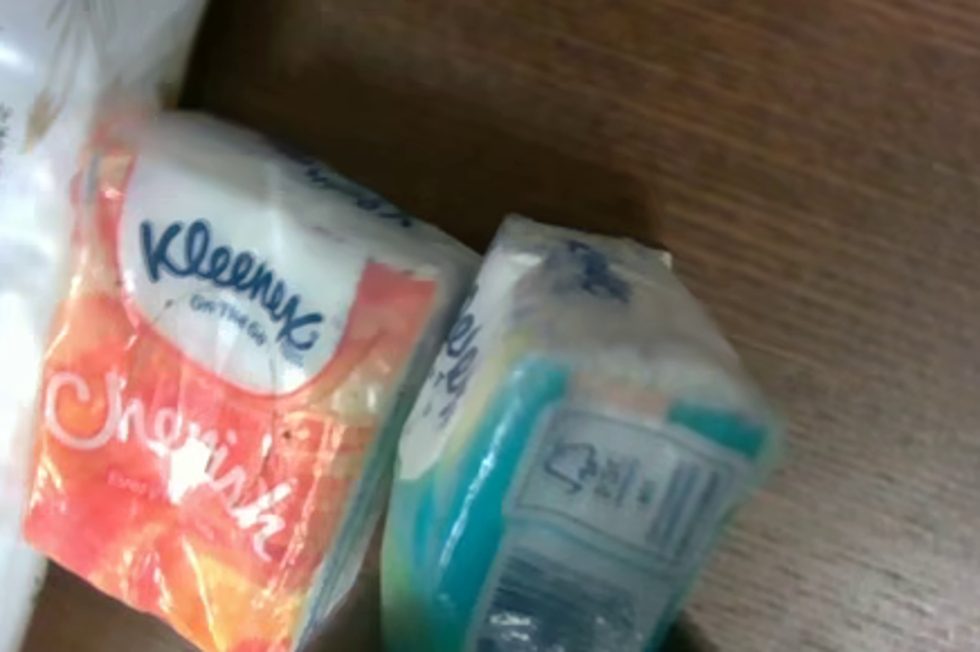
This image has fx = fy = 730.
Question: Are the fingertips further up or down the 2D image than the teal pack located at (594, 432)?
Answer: Down.

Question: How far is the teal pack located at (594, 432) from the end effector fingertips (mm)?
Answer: 47mm.

